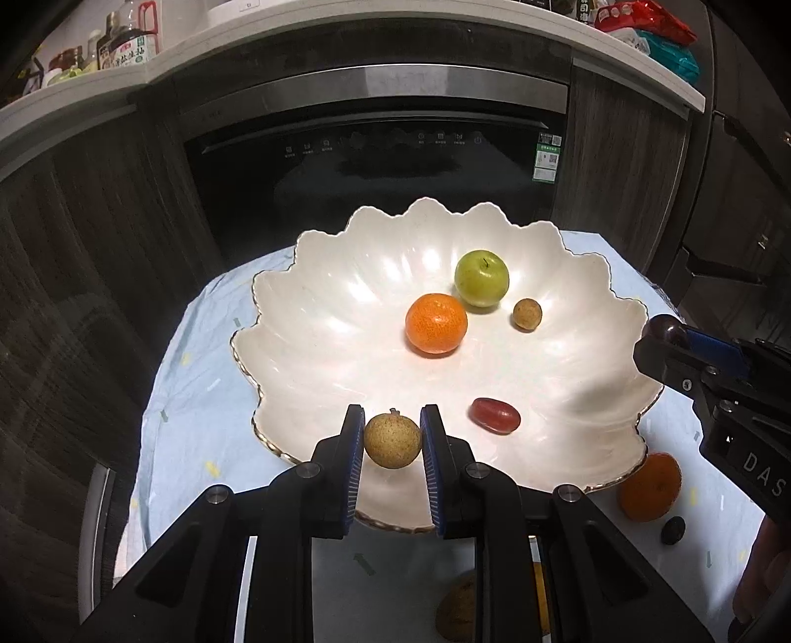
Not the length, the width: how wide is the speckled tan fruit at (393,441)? 2.2 cm
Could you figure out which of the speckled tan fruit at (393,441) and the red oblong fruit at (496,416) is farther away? The red oblong fruit
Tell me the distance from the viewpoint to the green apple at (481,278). 23.1 cm
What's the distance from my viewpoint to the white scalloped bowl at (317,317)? 23.4 cm
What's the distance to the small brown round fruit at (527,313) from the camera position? 22.7 cm
